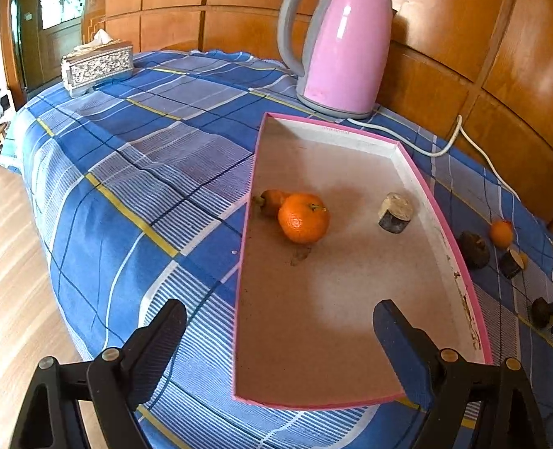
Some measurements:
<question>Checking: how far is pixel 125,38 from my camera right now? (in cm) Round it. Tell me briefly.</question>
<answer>74 cm.</answer>
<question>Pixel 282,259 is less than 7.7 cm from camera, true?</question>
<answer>Nope</answer>
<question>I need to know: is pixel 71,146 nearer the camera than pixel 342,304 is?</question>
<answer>Nope</answer>
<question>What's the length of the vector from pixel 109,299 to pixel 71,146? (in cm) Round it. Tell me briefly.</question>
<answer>Just about 23 cm.</answer>
